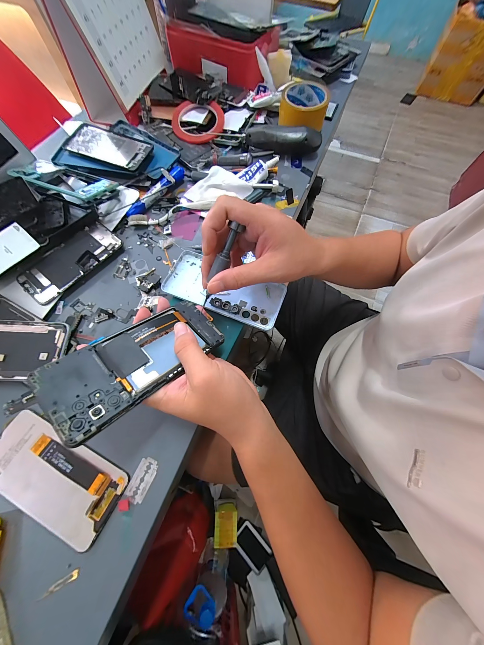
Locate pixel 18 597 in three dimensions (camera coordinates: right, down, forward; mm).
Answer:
(-210, 258, 198)

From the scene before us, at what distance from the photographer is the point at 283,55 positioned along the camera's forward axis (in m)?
0.455

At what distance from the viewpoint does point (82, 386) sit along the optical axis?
17.3 centimetres

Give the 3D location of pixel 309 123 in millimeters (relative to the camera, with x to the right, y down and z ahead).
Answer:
(151, -446, 472)

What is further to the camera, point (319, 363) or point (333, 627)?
point (319, 363)

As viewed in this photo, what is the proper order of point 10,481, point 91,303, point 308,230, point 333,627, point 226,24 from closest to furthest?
point 333,627
point 10,481
point 91,303
point 226,24
point 308,230

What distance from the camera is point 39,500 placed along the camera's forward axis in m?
0.219

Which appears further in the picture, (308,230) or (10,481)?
(308,230)

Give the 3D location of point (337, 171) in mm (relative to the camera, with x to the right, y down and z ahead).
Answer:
(653, -1036, 1449)

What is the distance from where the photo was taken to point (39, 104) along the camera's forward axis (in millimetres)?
811

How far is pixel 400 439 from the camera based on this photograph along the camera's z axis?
0.685 feet

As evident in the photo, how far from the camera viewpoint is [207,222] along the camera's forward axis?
0.201 m

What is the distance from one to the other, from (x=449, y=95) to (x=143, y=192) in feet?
8.647

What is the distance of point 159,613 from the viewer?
1.703 feet

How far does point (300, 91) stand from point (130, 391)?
0.624 metres

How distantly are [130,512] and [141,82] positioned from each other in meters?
0.748

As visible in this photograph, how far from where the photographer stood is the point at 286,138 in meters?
0.397

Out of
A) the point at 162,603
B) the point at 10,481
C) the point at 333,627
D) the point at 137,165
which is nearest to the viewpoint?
the point at 333,627

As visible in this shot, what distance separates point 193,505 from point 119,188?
0.944 m

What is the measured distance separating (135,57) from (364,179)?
1.501m

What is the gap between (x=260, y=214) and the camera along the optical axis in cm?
20.3

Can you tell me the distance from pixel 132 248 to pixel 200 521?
87.5 cm

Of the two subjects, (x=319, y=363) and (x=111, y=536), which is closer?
(x=111, y=536)
